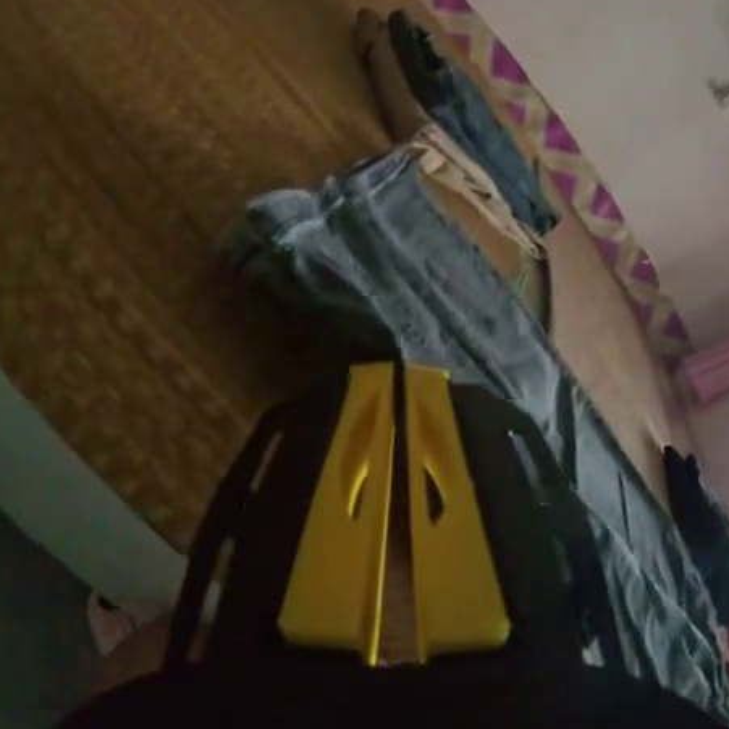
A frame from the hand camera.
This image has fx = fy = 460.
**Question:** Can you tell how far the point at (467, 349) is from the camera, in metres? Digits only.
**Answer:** 0.40

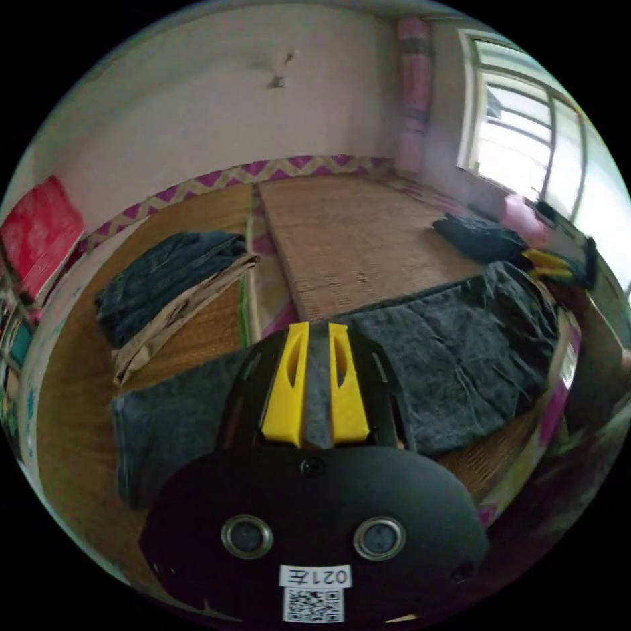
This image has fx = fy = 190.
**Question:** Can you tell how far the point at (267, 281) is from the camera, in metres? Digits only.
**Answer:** 0.44

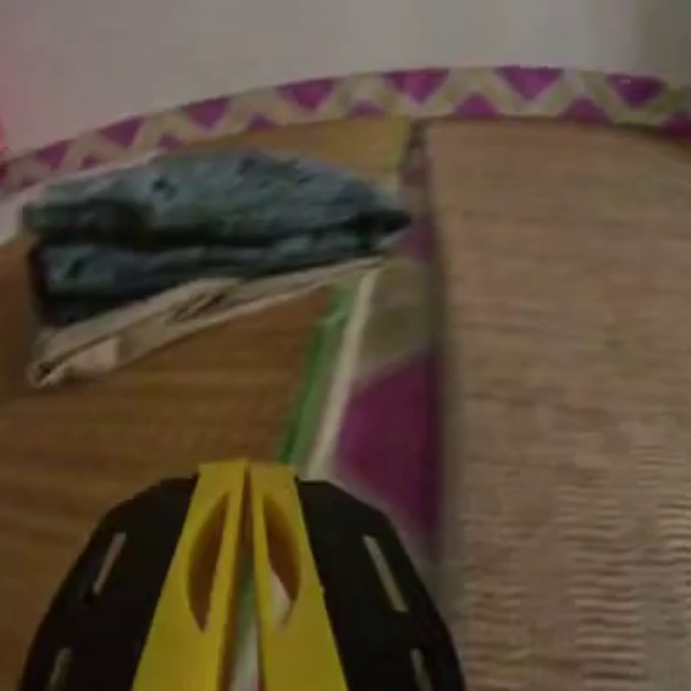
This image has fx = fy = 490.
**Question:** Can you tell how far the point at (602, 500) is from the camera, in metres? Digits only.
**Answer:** 0.29

